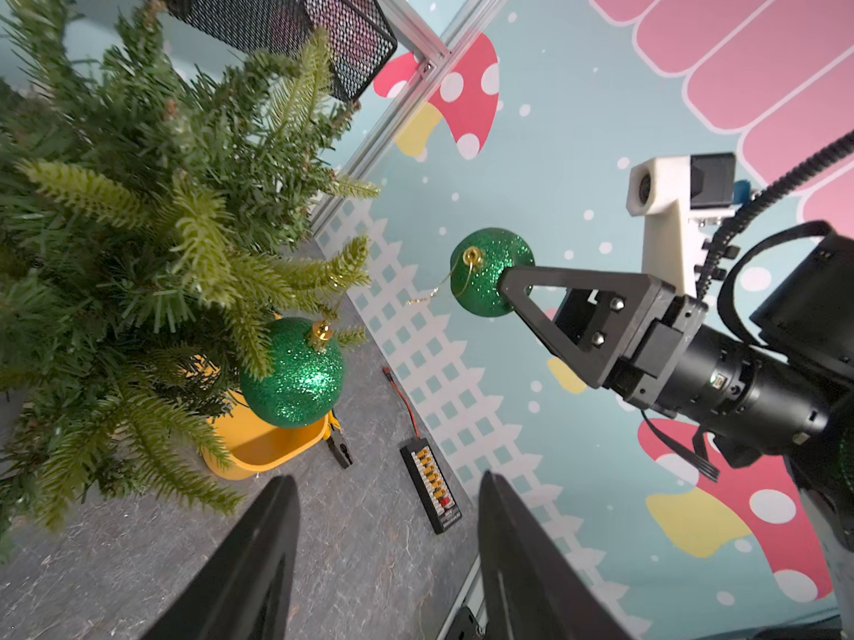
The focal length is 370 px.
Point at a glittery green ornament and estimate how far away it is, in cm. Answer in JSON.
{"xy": [290, 399], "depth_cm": 18.5}
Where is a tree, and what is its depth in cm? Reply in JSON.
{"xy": [90, 283], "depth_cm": 19.6}
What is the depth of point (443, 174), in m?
0.73
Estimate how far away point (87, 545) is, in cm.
33.9
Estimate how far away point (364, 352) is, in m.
0.82
